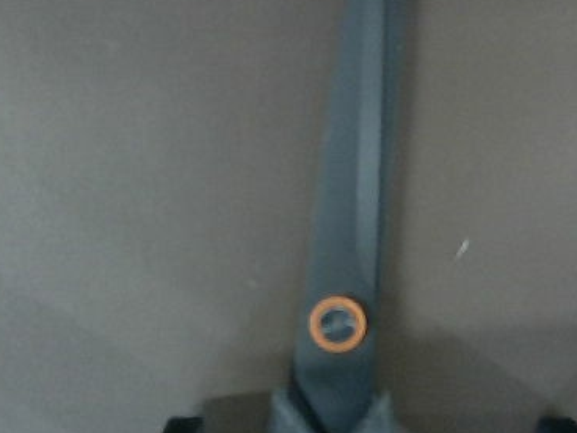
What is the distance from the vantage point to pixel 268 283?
0.485 ft

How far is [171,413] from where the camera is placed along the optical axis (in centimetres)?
15.3

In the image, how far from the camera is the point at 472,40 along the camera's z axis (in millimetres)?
138

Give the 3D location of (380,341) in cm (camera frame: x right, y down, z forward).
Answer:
(1.9, 2.5, 14.7)

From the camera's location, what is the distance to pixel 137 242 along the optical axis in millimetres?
150

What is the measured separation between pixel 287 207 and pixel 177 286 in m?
0.028

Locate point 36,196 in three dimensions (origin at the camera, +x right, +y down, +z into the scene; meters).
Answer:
(-0.052, -0.004, 0.151)

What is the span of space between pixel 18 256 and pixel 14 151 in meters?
0.022

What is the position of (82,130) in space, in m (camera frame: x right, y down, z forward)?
(-0.042, -0.017, 0.149)

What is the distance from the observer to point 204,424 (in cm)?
15.1

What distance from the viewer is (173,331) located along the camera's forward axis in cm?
15.1

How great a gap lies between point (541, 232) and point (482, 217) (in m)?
0.012

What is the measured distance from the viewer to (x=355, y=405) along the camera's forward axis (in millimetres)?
140

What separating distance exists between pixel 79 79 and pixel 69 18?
0.012m

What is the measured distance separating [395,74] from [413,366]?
2.30 inches

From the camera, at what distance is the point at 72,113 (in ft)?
0.487

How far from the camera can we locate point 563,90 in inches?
5.41

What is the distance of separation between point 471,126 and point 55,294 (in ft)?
0.300
